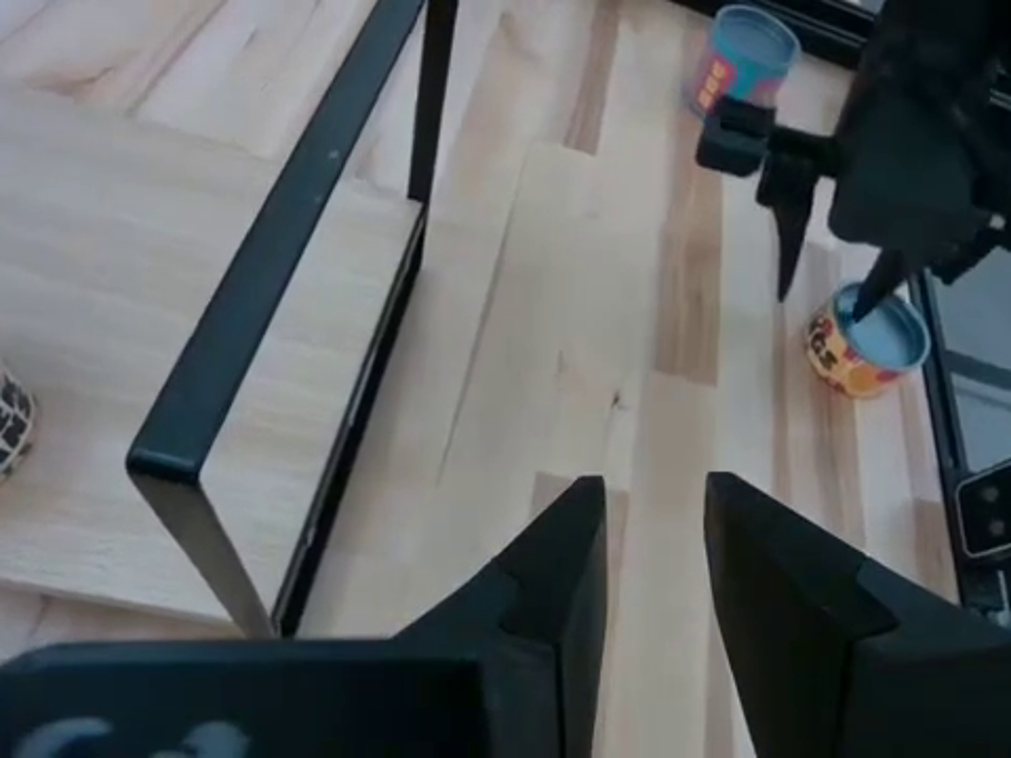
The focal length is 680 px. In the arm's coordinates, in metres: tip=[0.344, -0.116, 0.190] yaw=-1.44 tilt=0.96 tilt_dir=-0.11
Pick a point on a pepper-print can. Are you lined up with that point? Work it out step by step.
Pepper-print can: at (864, 354)
Where the gripper would land if lowered straight down: (461, 695)
Offset right in the picture ≈ 0.203 m
Offset up in the picture ≈ 0.181 m
Picture right, in the arm's axes = (cos(yaw), sin(yaw)) = (cos(-1.44), sin(-1.44)) = (0.130, -0.991)
Picture up, in the arm's axes = (-sin(yaw), cos(yaw)) = (0.991, 0.130)
Move = offset right × picture right + offset up × picture up = 0.203 × (0.130, -0.991) + 0.181 × (0.991, 0.130) = (0.206, -0.178) m
Goal = tip + move = (0.344, -0.116) + (0.206, -0.178) = (0.550, -0.294) m
Distance to move = √(0.206² + (-0.178)²) = 0.272 m
Lined up (within 0.02 m)? 0.272 ≥ 0.02, so no
